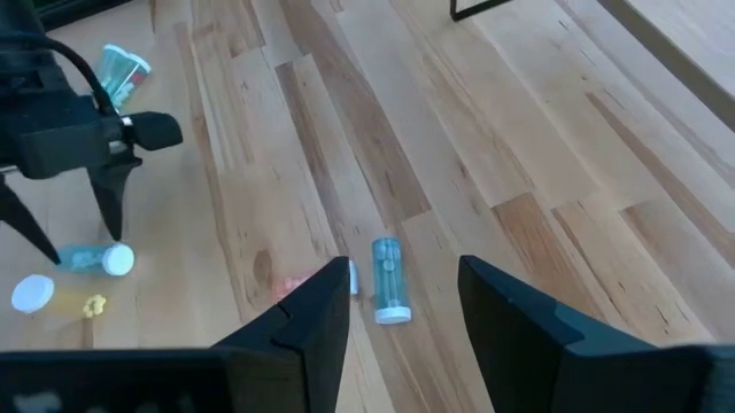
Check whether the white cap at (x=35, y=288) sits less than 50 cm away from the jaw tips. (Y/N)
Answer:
Y
